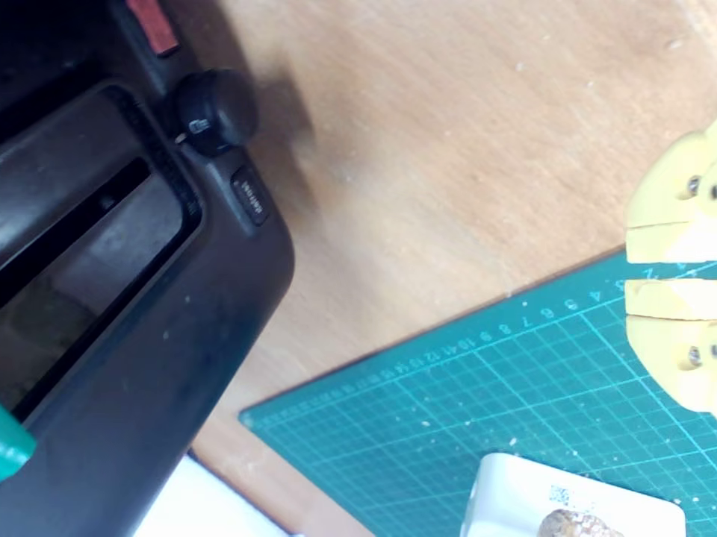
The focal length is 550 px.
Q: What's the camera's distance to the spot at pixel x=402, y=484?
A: 49.3 centimeters.
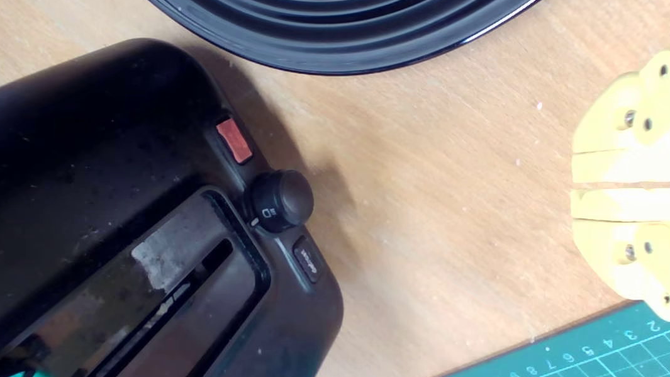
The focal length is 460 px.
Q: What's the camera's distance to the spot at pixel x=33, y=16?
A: 36.5 centimeters.
